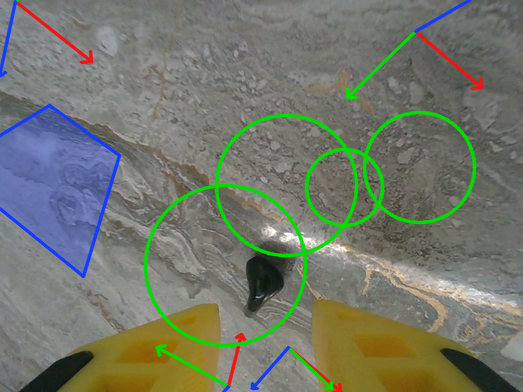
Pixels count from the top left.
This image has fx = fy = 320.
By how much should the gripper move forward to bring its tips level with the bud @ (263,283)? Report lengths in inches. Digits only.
0.9
